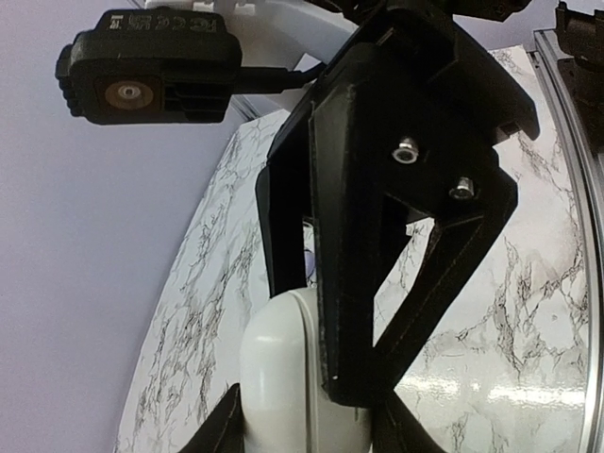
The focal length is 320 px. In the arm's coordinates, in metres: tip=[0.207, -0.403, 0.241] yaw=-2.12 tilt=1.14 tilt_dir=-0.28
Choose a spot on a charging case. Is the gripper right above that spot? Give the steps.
Charging case: pixel (278, 368)
Where the gripper would land: (310, 398)
Gap right in the image ≈ 0.008 m (measured in the arm's xy plane; from this camera angle, the point appears left of the landing spot)
Gap up in the image ≈ 0.005 m
Image right, in the arm's axes = (cos(yaw), sin(yaw)) = (cos(-2.12), sin(-2.12)) = (-0.522, -0.853)
Image up, in the arm's axes = (-sin(yaw), cos(yaw)) = (0.853, -0.522)
Move = gap right × image right + gap up × image up = 0.008 × (-0.522, -0.853) + 0.005 × (0.853, -0.522) = (0.000, -0.009) m
Goal = tip + move = (0.207, -0.403) + (0.000, -0.009) = (0.207, -0.412) m
Distance to move = √(0.000² + (-0.009)²) = 0.009 m
Lined up (within 0.02 m)? 0.009 < 0.02, so yes
